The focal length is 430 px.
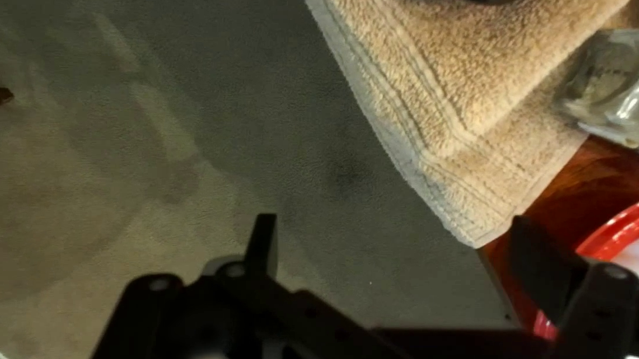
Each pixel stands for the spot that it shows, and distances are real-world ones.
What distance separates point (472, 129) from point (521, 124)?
3.1cm

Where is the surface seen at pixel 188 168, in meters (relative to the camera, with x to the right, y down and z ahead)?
(-0.309, -0.025, 1.003)

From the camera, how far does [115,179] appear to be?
39.01 inches

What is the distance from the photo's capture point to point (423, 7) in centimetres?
19.8

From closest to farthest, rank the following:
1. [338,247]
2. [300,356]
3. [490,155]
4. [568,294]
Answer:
[300,356]
[568,294]
[490,155]
[338,247]

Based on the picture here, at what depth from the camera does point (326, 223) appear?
1080 millimetres

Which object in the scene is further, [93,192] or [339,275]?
[339,275]

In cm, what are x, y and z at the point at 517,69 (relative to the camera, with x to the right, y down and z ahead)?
(9.1, -5.1, 20.0)

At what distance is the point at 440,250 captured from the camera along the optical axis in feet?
3.700

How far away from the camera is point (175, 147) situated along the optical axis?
0.984 meters

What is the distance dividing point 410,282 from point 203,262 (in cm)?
54.9

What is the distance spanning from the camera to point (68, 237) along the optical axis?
1.024 meters

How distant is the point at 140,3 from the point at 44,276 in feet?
2.306

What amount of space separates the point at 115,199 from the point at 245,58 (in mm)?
453

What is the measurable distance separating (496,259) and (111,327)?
0.222 meters

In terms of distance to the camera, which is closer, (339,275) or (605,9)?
(605,9)

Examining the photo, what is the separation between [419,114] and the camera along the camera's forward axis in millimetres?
210

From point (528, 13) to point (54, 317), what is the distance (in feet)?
4.129

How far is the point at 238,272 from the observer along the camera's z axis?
4.48 inches

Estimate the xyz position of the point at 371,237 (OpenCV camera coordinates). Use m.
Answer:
(0.132, 0.149, 1.104)

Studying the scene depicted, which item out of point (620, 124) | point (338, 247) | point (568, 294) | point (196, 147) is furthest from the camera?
point (338, 247)

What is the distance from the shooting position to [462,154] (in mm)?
222

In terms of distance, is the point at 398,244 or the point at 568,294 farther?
the point at 398,244
